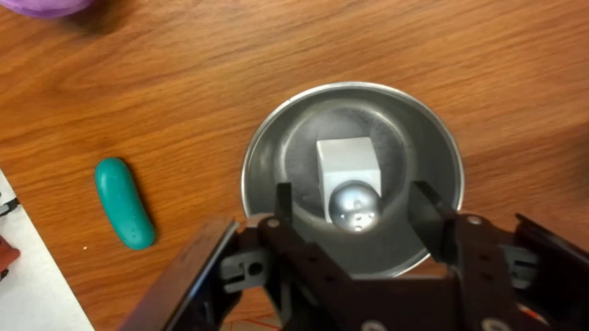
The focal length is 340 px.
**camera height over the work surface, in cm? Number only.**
22.7

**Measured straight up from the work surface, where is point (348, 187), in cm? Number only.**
6.4

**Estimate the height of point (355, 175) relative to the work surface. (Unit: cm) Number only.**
5.6

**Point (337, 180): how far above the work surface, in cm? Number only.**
5.7

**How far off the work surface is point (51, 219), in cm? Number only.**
0.0

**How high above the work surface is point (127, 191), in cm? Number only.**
1.8

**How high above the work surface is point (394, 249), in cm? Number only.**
2.8

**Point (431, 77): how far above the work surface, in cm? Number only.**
0.0

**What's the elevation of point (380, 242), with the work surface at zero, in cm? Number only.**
1.9

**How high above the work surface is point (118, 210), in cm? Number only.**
2.4

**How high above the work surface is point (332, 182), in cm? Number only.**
5.7

